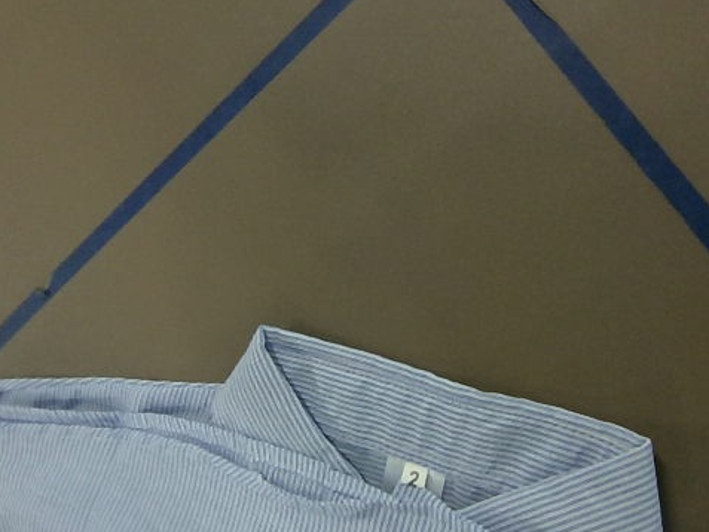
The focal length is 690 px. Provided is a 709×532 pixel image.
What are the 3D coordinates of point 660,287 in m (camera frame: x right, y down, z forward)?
(0.109, 0.008, 0.237)

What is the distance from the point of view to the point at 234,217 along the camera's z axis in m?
0.310

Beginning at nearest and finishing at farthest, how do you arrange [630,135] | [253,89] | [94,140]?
1. [630,135]
2. [253,89]
3. [94,140]

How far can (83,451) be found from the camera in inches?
12.96

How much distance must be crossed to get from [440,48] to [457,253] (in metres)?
0.083

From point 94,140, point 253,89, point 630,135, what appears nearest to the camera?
point 630,135

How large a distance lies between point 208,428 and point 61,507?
89 millimetres

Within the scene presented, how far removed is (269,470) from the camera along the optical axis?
0.962 feet

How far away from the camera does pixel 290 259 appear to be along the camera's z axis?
0.299 metres

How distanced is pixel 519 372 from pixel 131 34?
23.7 centimetres

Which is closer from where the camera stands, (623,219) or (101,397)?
(623,219)

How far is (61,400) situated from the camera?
0.338 m

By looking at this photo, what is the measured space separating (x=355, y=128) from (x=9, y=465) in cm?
23.8

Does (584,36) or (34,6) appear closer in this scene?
(584,36)

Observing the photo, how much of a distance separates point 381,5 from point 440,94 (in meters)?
0.047

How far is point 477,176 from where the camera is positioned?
26.7 centimetres

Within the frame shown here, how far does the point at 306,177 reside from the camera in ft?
0.971

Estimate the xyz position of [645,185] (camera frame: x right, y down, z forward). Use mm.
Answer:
(104, -29, 240)

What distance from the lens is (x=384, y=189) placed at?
0.928 ft

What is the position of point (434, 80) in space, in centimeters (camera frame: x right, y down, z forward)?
(3.2, -7.4, 27.5)

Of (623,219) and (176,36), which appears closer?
(623,219)

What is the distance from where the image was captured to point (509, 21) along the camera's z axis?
263 millimetres

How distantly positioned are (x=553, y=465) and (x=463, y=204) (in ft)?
0.344
